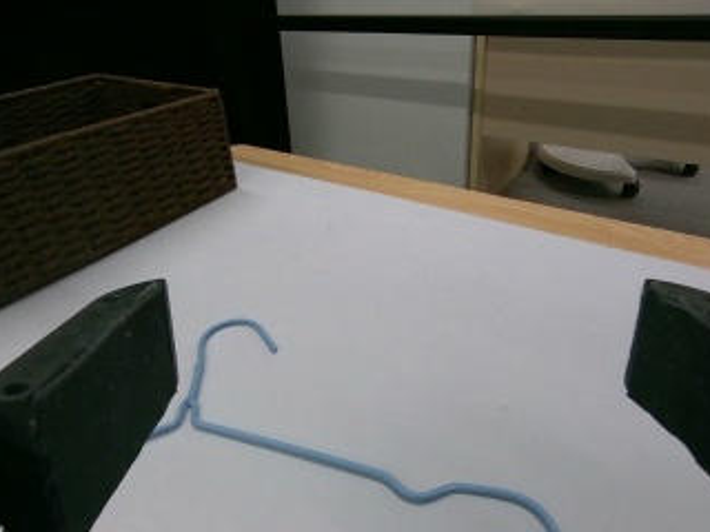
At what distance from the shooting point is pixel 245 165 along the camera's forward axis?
667 mm

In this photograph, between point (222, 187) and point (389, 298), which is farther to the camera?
point (222, 187)

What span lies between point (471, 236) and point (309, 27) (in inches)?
43.19

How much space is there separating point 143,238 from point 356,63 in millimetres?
1330

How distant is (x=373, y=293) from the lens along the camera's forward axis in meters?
0.399

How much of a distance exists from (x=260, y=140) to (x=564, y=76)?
3.161 feet

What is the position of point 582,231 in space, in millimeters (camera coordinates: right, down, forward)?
(228, -35, 481)

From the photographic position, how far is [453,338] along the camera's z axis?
1.134 feet

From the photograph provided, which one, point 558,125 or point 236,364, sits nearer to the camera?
point 236,364

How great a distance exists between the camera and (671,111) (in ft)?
3.992

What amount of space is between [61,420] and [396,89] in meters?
1.661

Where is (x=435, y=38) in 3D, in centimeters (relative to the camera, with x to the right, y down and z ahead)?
(24.4, -68.5, 144.5)

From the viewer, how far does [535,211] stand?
520 millimetres

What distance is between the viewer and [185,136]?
0.518 meters

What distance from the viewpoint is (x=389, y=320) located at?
14.50 inches

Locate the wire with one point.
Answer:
(331, 459)

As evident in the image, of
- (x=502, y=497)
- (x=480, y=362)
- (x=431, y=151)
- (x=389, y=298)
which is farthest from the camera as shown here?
(x=431, y=151)

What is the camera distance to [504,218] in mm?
514
